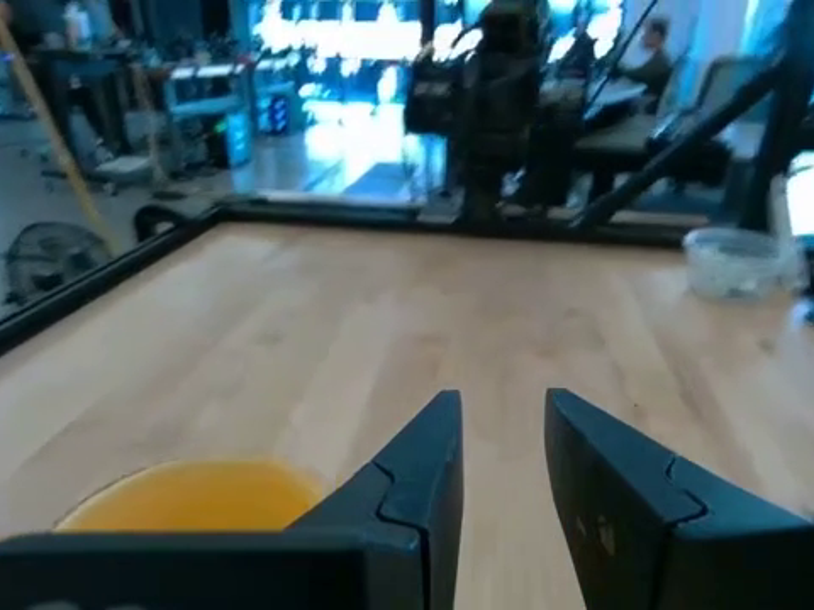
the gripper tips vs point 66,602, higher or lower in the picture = higher
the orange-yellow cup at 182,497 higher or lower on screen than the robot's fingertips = lower
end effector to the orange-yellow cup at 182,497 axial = 5.3 cm
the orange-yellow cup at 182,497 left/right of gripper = left
